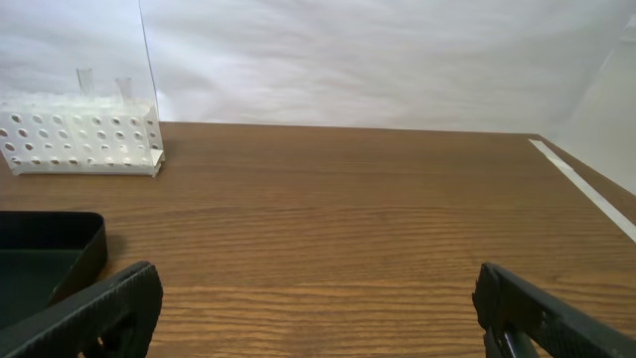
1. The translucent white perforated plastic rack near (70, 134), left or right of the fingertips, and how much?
left 13 inches
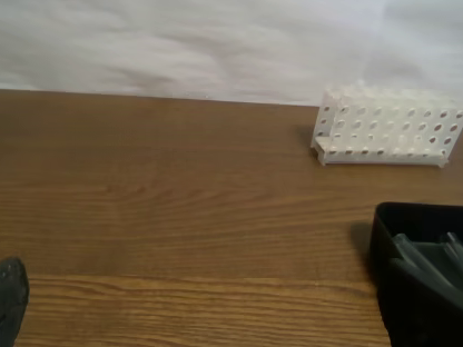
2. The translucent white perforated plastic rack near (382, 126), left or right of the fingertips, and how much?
right 9 inches
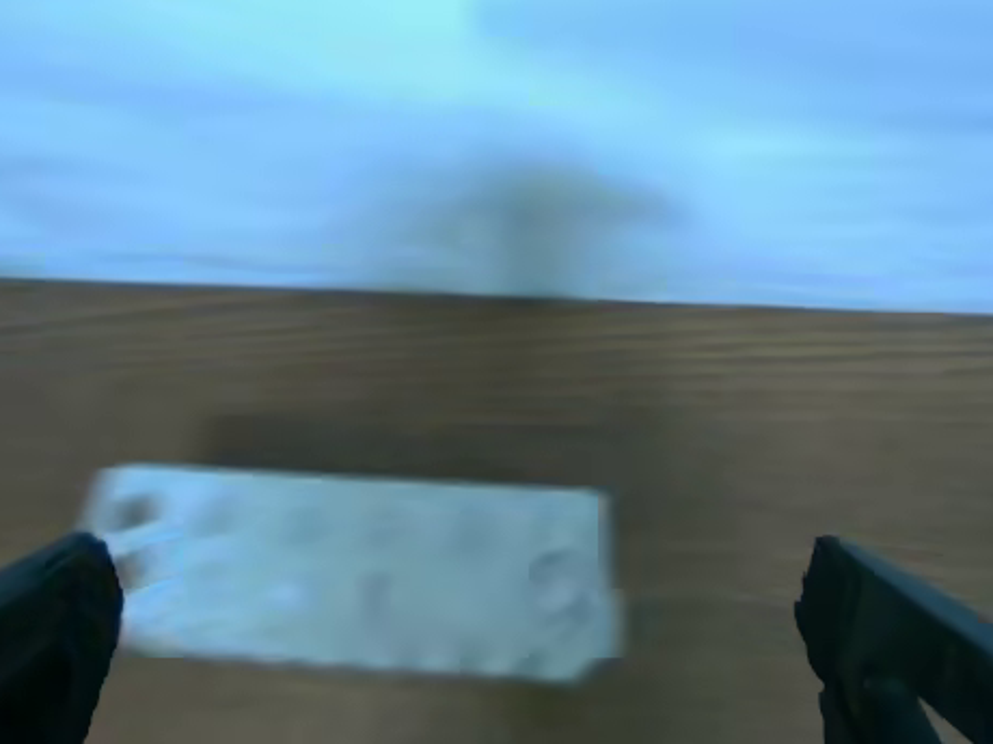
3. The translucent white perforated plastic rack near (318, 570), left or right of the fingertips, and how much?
left 2 inches
